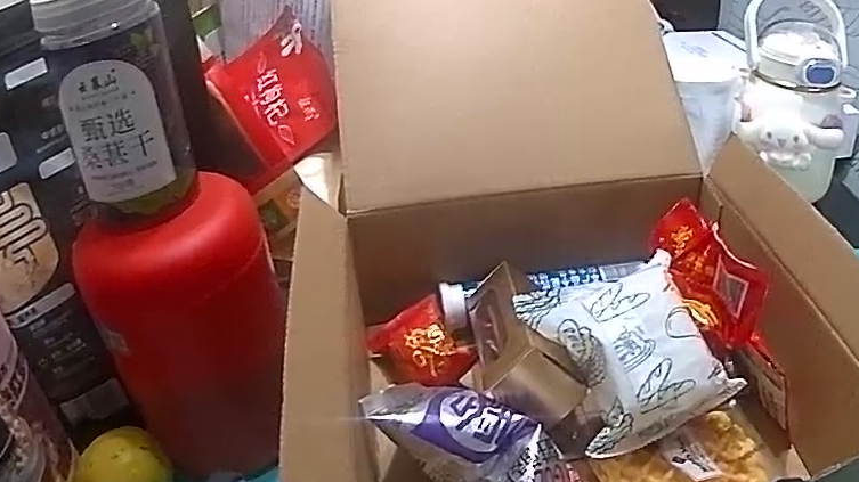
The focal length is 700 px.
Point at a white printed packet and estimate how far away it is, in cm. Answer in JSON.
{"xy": [646, 362], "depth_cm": 32.2}
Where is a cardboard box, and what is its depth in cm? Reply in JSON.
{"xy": [512, 121], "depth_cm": 43.7}
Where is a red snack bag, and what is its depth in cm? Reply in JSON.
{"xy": [277, 90], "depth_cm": 52.5}
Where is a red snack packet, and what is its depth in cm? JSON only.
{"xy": [728, 291], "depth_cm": 35.8}
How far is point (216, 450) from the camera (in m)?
0.355
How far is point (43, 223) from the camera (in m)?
0.326
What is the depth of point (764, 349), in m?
0.360
